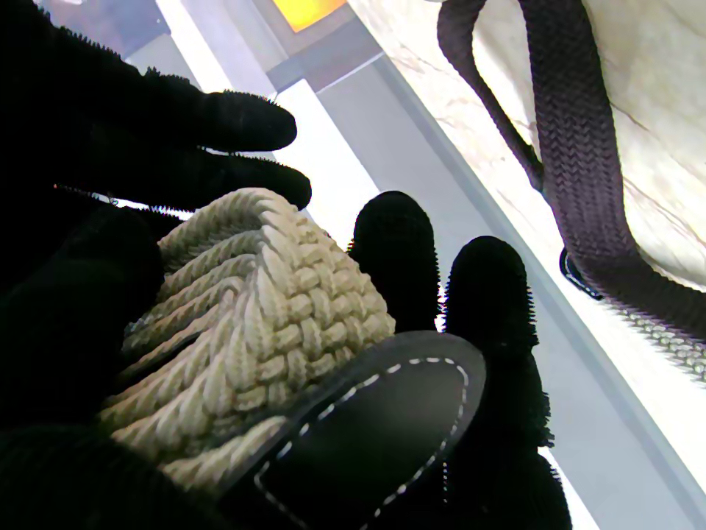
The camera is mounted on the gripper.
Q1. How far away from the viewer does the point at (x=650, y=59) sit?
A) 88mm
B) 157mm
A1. B) 157mm

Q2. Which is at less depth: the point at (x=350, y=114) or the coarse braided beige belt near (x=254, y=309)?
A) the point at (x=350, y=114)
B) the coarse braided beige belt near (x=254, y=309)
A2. B) the coarse braided beige belt near (x=254, y=309)

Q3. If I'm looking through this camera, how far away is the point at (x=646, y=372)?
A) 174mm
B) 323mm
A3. B) 323mm

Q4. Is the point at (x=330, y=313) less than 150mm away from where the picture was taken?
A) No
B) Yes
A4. B) Yes

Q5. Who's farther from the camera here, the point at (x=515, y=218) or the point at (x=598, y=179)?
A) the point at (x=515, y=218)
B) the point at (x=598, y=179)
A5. A) the point at (x=515, y=218)

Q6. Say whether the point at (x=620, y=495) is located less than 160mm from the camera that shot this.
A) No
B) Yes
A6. A) No

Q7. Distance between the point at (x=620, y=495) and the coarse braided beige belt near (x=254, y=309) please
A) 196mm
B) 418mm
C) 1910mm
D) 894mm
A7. B) 418mm

